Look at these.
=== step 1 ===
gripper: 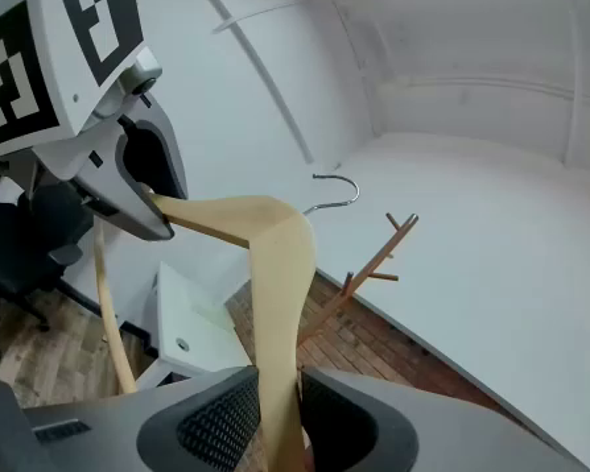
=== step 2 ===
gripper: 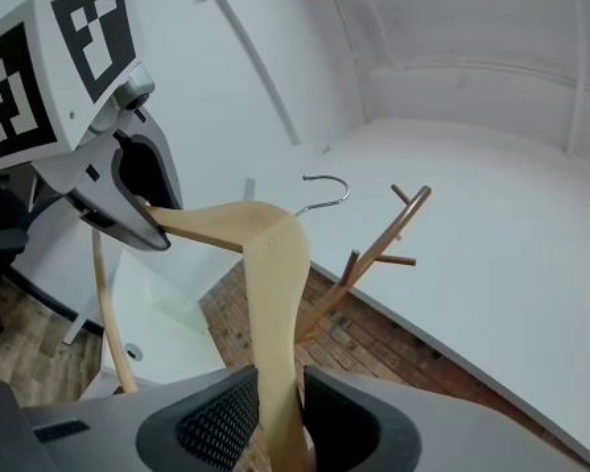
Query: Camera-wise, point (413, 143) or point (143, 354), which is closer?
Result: point (143, 354)
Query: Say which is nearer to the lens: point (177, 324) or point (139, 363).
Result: point (139, 363)
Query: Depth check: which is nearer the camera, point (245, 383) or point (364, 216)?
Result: point (245, 383)
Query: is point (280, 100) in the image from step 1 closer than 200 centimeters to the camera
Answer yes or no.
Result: yes
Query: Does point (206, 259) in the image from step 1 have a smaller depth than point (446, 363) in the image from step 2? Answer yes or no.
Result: no
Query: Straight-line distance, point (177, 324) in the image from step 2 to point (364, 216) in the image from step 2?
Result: 103.4 centimeters
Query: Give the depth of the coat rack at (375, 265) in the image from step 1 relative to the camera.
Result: 60.3 centimeters
